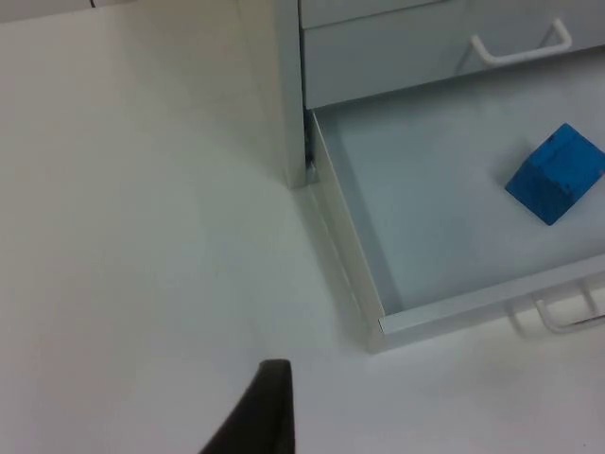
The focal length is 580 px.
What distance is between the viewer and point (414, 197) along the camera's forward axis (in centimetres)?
49.5

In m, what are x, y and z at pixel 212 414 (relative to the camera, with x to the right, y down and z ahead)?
(-0.068, 0.129, 0.424)

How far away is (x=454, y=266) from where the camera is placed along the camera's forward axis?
46.9 centimetres

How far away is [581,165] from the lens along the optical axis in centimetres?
44.7

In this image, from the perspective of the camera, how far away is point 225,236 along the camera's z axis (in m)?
0.494

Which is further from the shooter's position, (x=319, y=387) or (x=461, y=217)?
(x=461, y=217)

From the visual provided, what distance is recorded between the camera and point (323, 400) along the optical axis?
0.427m

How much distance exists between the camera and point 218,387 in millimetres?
433

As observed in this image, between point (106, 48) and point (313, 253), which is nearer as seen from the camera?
point (313, 253)

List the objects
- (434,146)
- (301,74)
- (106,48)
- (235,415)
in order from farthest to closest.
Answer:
(106,48)
(434,146)
(301,74)
(235,415)

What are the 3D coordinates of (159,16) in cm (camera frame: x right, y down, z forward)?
(-15.6, -23.5, 62.2)

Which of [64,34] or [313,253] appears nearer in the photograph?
[313,253]

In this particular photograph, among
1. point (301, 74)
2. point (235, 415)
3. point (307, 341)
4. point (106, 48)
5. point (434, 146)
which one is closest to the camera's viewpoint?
point (235, 415)

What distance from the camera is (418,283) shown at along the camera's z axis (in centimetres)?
46.3

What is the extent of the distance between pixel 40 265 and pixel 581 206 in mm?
455

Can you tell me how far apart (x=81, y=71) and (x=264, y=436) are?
1.906ft

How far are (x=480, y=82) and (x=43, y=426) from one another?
46.2cm

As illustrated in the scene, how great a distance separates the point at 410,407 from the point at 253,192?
0.223 m

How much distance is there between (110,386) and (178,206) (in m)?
0.160

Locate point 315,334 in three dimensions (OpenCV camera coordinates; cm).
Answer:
(0.7, 7.6, 45.1)

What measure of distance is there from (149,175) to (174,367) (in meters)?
0.181

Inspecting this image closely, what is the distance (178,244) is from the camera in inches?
19.33

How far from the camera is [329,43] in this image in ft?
1.227
